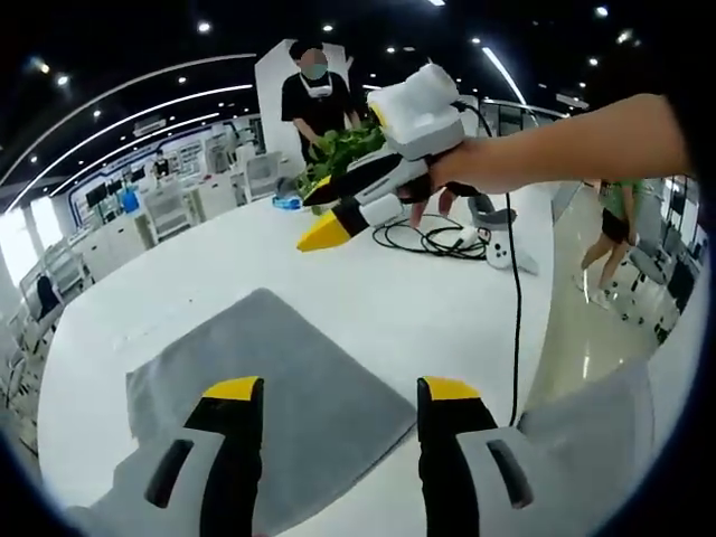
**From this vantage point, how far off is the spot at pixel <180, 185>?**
Roughly 77.5in.

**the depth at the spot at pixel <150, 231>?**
Roughly 75.3in.

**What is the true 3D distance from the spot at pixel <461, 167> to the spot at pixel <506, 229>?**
Roughly 21.1in.

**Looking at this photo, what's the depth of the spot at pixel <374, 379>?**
Roughly 11.1in.

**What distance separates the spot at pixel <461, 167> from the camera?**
Roughly 6.8in.

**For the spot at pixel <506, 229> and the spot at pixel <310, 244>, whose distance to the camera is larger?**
The spot at pixel <506, 229>.

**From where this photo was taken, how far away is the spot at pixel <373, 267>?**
Roughly 19.6in.

